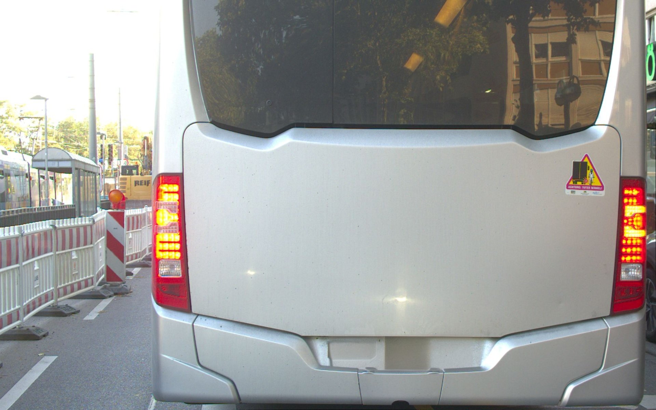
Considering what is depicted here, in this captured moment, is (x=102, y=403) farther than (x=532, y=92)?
Yes

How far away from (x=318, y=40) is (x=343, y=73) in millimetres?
198

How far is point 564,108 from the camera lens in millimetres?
5793

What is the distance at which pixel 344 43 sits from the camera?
18.7ft

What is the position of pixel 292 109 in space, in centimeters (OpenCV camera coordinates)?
(-16, -45, 572)

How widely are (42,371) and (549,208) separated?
5304 mm

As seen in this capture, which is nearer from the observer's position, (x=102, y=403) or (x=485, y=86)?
(x=485, y=86)

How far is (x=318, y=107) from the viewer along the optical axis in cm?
571

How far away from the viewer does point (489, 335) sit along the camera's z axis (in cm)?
575

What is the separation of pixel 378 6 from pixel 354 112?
0.53 metres

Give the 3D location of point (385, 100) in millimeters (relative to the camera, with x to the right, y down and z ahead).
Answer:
(293, -486, 5694)

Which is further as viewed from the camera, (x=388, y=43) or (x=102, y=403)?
(x=102, y=403)

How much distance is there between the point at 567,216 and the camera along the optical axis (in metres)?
5.72

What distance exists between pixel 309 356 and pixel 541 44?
1890mm

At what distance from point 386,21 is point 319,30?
329 millimetres

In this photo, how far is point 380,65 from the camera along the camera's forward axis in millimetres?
5716

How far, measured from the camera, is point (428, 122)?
5718 millimetres

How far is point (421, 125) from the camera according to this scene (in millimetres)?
5728

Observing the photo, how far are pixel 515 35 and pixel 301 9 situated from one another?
3.43 ft

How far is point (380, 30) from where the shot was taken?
571cm

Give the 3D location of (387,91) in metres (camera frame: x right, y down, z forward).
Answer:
(0.30, -0.54, 5.76)
